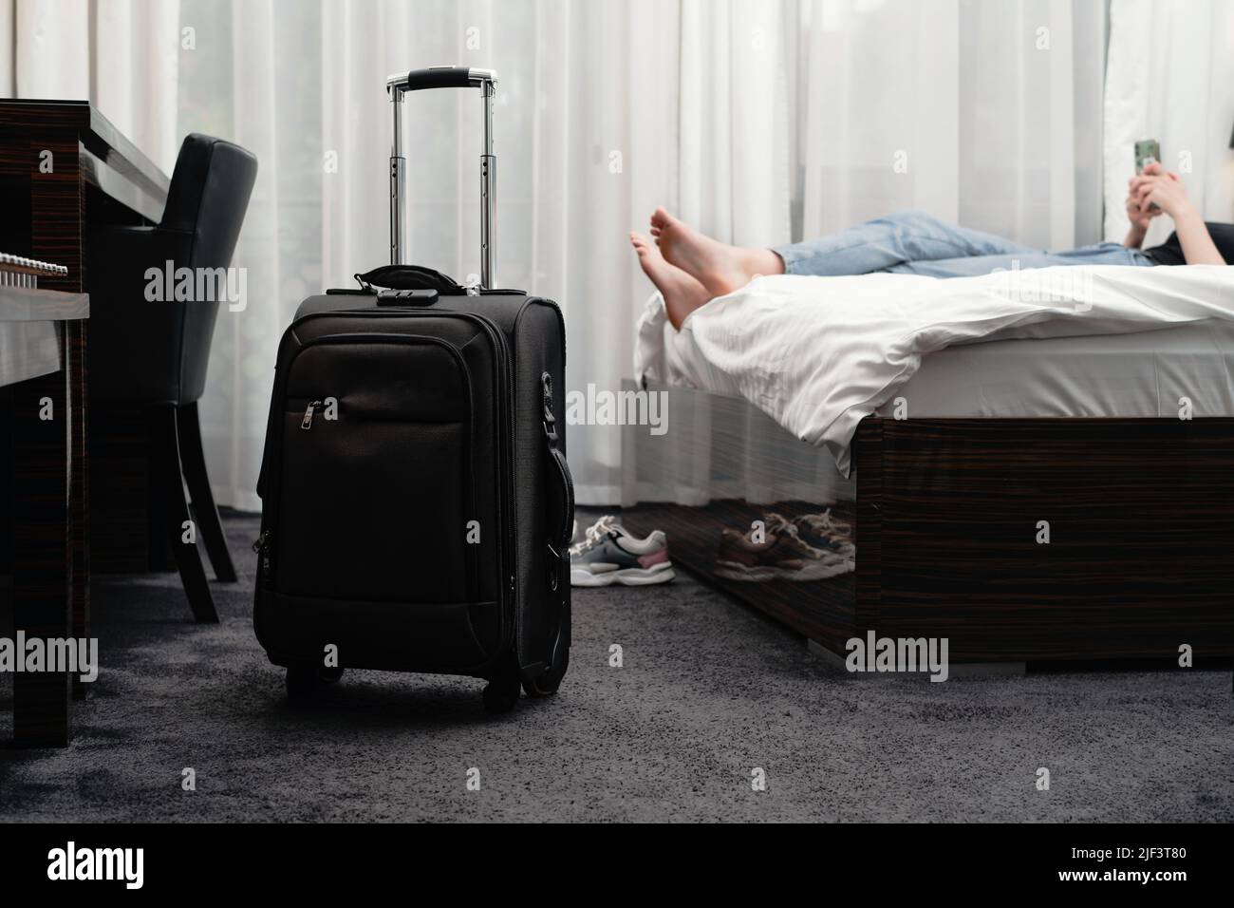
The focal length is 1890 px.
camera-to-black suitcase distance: 2.9 m
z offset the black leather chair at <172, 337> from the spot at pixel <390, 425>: 0.6 m
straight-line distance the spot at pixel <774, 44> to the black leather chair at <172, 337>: 2.1 m
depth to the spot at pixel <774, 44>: 5.0 m
